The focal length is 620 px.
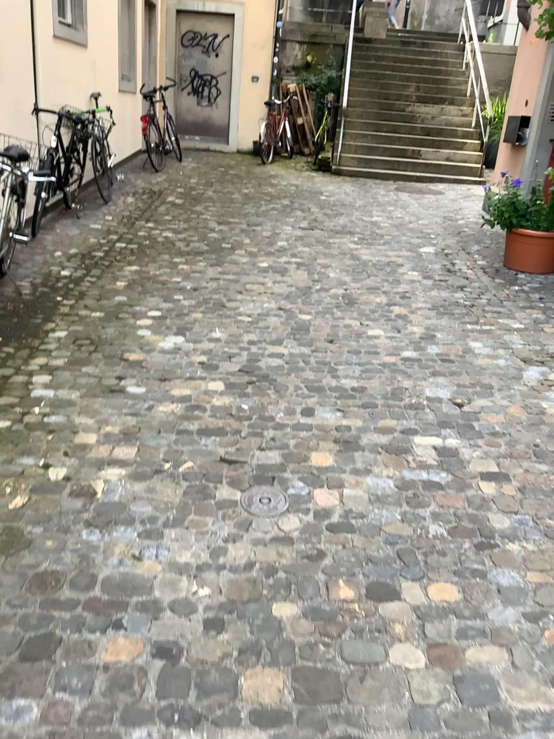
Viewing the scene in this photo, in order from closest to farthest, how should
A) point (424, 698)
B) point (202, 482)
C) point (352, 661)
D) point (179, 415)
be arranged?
point (424, 698)
point (352, 661)
point (202, 482)
point (179, 415)

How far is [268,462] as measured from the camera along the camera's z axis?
2635 mm

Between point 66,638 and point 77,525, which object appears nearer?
point 66,638

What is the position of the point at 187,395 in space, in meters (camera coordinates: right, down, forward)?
(-0.45, 0.17, 3.12)

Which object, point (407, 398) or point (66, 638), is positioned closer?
point (66, 638)

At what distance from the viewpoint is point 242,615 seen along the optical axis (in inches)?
74.7

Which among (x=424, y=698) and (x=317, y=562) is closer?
(x=424, y=698)

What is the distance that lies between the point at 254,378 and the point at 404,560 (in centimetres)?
144

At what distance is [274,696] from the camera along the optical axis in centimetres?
165

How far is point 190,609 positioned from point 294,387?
1524mm

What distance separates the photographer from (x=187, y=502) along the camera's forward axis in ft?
7.78

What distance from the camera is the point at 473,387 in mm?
3361

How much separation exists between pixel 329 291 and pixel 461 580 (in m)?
2.87

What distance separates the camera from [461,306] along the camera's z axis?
4492 mm

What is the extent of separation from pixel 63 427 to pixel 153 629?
1.24 m

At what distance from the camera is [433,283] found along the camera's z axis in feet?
16.3

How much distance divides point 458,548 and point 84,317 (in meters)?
2.75

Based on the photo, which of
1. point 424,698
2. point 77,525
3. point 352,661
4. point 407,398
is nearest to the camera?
point 424,698

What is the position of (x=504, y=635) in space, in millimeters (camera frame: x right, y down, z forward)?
(693, 828, 1867)

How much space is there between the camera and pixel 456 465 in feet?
8.80

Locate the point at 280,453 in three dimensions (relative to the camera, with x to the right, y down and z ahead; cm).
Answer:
(2, 40, 269)

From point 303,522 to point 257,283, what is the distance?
8.94ft

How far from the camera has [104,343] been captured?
362 centimetres
